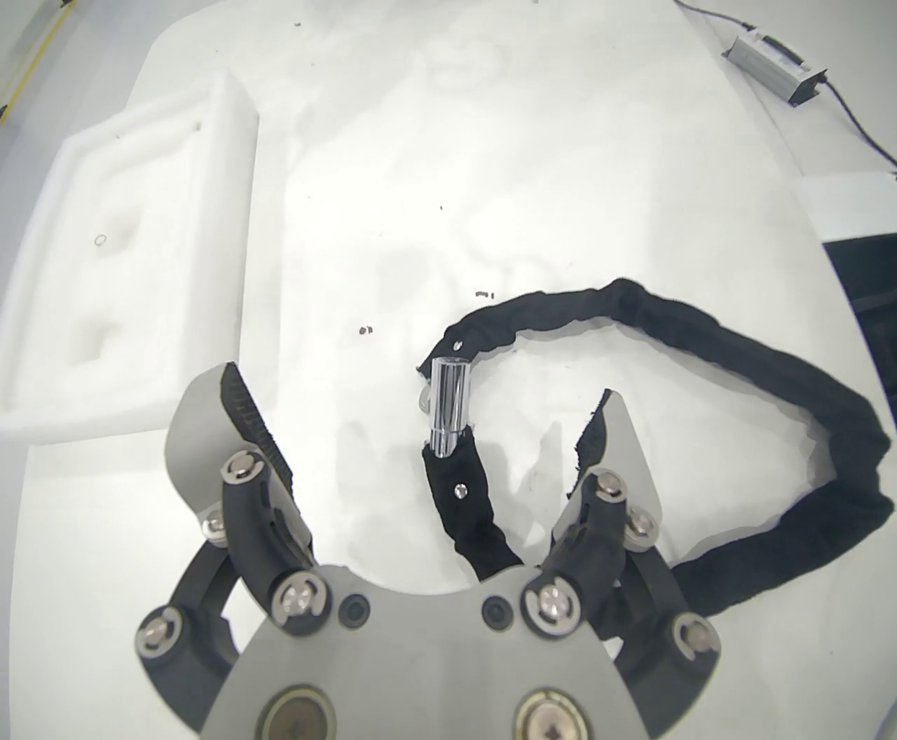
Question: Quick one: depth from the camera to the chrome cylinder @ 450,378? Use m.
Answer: 0.16 meters

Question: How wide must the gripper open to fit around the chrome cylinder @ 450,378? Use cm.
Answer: 2 centimeters

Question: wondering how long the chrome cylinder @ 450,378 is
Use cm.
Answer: 5 centimeters

